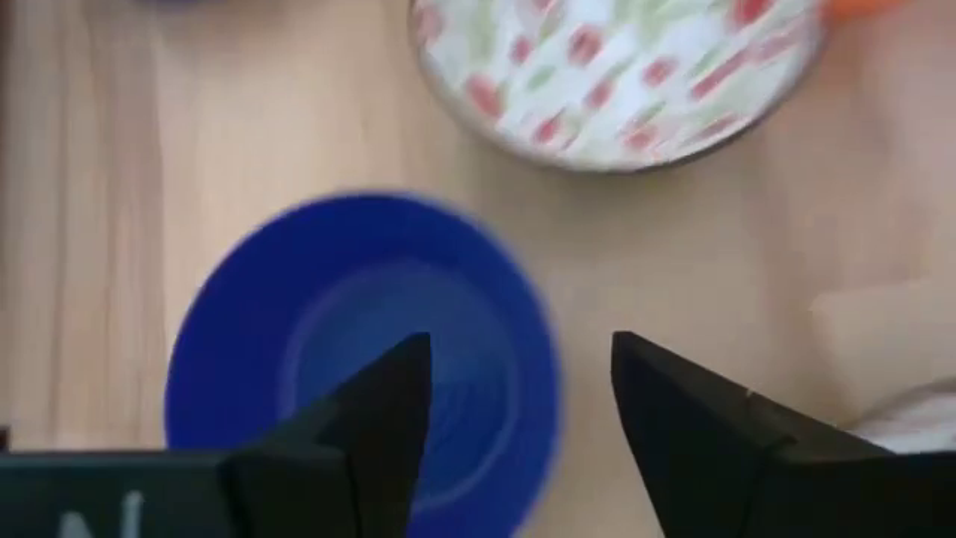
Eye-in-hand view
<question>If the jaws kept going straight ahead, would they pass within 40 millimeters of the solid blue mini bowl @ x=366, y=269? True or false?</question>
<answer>false</answer>
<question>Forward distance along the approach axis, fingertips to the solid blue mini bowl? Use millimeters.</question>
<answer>about 79 millimeters</answer>
